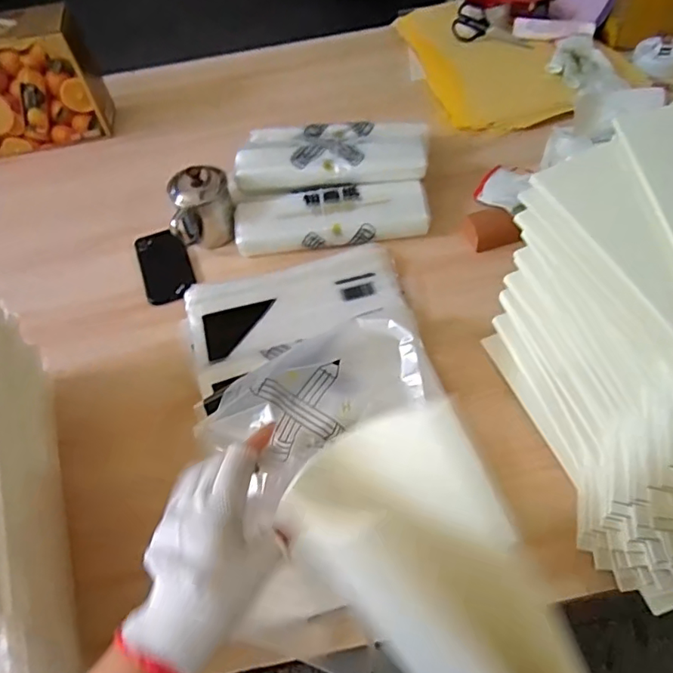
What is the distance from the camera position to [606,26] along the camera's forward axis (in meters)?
1.048

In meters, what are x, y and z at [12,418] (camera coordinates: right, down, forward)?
(-0.316, 0.082, 0.515)

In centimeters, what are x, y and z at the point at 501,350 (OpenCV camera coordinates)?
(21.2, 2.0, 67.6)

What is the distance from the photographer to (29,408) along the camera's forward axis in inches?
22.55

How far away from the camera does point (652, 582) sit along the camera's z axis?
1.492 ft

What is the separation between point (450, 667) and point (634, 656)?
1.096 meters

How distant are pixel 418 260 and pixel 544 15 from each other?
638 mm

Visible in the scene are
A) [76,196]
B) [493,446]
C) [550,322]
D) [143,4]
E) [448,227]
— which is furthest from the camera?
[143,4]

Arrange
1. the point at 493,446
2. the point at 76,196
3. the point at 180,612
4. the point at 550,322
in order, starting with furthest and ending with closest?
the point at 76,196 > the point at 493,446 > the point at 550,322 > the point at 180,612

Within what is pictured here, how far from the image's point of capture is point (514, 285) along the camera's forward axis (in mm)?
614

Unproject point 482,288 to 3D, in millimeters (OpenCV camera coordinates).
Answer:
(204, -63, 744)

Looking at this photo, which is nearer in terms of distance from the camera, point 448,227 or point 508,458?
point 508,458

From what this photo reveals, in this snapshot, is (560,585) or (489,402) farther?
(489,402)

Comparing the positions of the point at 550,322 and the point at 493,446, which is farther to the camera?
the point at 493,446

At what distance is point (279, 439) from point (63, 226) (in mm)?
687

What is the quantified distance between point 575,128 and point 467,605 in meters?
0.744

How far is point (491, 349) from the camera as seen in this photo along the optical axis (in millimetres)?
688

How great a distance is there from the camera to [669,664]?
40.67 inches

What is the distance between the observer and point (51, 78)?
3.155 ft

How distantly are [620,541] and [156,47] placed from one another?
6.728 ft

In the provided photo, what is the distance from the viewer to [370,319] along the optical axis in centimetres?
63.7

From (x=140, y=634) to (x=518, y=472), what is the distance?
440 millimetres

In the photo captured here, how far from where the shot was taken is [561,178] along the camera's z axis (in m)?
0.492
